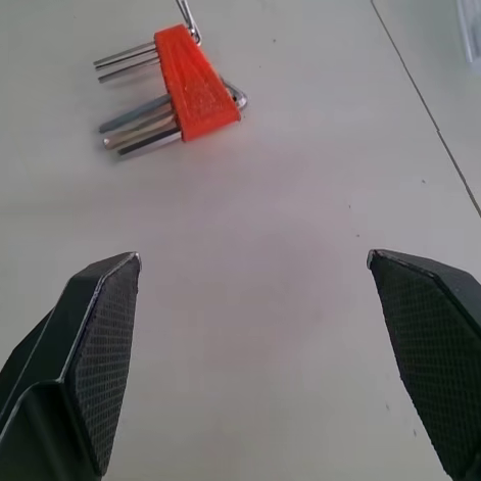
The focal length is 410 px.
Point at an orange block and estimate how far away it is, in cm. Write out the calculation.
Pixel: (205, 107)
Opposite edges: (170, 28), (213, 131)
Size in the image = sqrt((213 - 170)^2 + (131 - 28)^2) = 112 px
True size: about 5.2 cm
Distance = focal length * true size / size in the image = 410 * 5.2 / 112 = 19.0 cm
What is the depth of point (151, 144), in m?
0.193
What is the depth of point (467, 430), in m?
0.065
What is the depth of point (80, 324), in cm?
6.7
